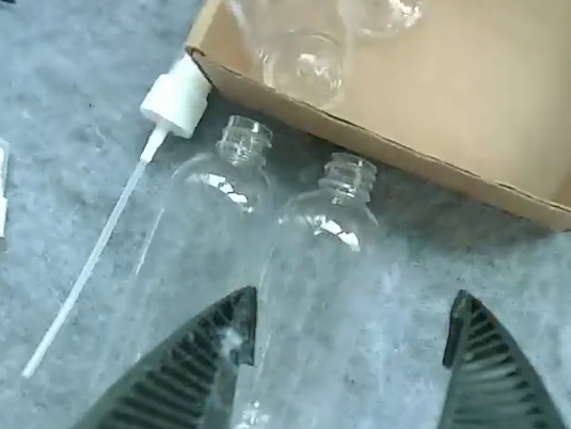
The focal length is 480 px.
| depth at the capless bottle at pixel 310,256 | 19.2 centimetres |
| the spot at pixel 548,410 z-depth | 7.7 centimetres |
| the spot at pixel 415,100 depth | 19.5 centimetres |
